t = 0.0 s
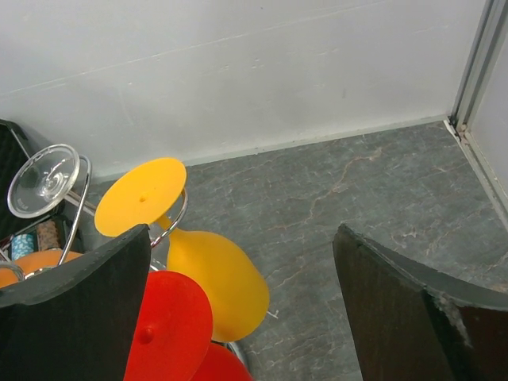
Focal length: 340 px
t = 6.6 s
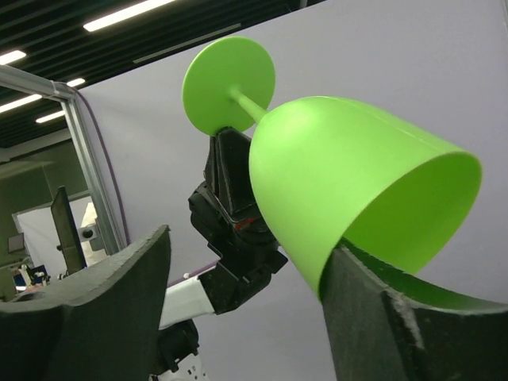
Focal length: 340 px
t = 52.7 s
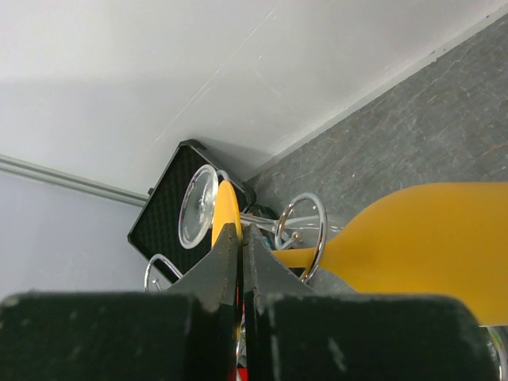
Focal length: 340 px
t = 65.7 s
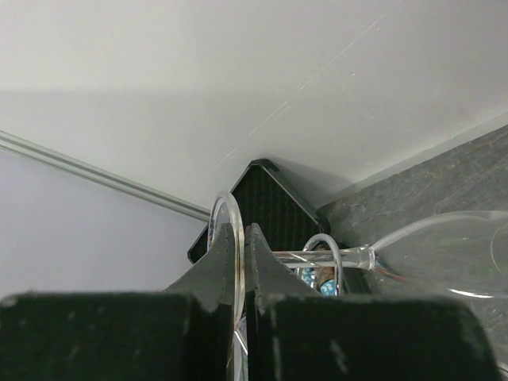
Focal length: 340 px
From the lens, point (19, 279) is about 0.710 metres away.
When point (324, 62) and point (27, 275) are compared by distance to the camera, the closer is point (324, 62).
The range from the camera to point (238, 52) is 0.488 metres.
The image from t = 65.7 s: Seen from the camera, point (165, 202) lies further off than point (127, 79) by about 0.355 metres.
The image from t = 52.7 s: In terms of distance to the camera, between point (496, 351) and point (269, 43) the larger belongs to point (269, 43).
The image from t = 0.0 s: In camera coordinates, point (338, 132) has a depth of 0.689 metres.
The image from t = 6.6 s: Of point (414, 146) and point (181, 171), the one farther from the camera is point (181, 171).
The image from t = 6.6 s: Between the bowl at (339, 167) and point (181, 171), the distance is 0.740 metres.
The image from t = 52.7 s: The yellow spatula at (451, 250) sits 0.166 metres from the camera.
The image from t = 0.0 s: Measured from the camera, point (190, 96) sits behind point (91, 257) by 0.529 metres.
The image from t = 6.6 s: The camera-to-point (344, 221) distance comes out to 0.109 metres.
